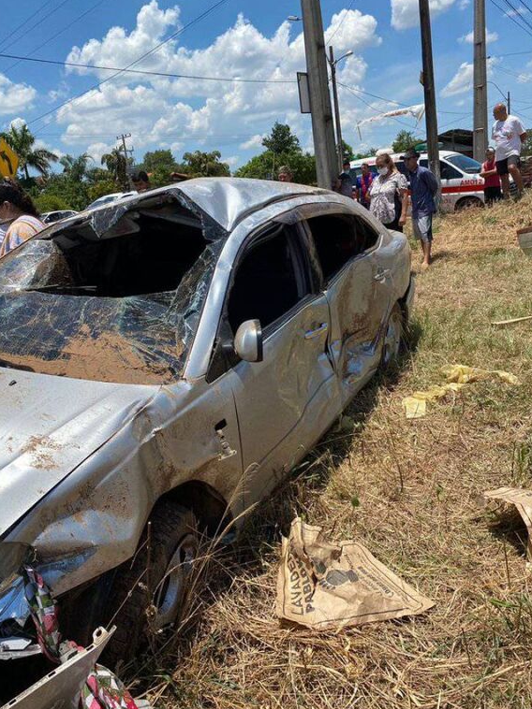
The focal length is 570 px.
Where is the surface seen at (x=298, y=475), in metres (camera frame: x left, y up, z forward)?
(-0.18, -0.69, 3.22)

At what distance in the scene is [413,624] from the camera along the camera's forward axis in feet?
7.30

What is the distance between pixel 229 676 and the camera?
2.05 meters

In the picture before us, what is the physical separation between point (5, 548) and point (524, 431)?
10.00 ft

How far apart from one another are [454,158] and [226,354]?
1419 centimetres

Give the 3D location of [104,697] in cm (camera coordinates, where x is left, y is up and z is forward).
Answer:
(43, -92, 151)

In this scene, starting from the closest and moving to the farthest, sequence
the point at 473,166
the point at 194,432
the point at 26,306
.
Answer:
1. the point at 194,432
2. the point at 26,306
3. the point at 473,166

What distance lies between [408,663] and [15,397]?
69.3 inches

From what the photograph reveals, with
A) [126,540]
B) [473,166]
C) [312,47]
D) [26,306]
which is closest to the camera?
[126,540]

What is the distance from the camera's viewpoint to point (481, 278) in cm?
769

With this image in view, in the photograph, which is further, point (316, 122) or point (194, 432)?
point (316, 122)

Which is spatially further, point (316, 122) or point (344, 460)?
point (316, 122)

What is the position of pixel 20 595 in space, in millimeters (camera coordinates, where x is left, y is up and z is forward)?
(647, -635, 1489)

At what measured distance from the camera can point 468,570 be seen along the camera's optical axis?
97.3 inches

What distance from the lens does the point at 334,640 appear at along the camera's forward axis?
2144mm

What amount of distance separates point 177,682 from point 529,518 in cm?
160

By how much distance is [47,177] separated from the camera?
186 ft

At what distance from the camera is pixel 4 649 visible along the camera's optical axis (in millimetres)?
1401

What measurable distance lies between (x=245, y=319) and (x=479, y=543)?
159 centimetres

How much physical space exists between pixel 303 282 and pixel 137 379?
1353mm

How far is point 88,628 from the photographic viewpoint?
1812 mm

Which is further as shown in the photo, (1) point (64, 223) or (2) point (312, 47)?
(2) point (312, 47)

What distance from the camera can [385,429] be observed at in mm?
3744
